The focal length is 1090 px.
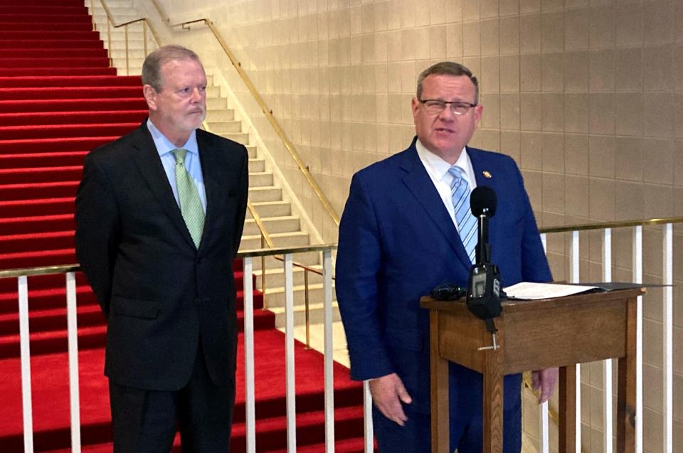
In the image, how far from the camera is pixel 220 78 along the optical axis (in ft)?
38.0

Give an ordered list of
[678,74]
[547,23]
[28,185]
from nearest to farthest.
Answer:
1. [678,74]
2. [547,23]
3. [28,185]

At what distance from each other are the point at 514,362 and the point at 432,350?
0.22 metres

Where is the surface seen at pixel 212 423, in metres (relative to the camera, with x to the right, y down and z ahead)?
(-0.40, 0.61, 3.35)

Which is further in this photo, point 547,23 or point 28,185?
point 28,185

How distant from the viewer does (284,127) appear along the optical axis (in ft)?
33.4

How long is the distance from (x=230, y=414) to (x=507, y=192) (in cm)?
112

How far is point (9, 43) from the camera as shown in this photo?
1215cm

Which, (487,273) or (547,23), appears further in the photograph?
(547,23)

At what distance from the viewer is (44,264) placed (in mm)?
8031

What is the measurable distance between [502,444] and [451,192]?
2.26ft

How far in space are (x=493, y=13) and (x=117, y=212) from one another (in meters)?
4.25

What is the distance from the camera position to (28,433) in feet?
12.2

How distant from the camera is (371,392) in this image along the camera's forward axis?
2.93 meters

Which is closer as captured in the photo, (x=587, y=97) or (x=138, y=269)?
(x=138, y=269)

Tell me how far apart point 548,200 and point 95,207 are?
384 cm

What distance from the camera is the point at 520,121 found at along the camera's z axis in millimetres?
6703

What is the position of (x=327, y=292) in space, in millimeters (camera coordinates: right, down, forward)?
(-52, 247, 4055)

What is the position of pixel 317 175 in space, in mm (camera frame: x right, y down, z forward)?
(-211, -453, 9625)

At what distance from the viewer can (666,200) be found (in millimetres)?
5547

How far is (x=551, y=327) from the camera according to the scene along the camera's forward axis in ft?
9.12

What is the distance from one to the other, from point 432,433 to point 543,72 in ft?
13.2

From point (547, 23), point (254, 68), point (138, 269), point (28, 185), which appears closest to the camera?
point (138, 269)
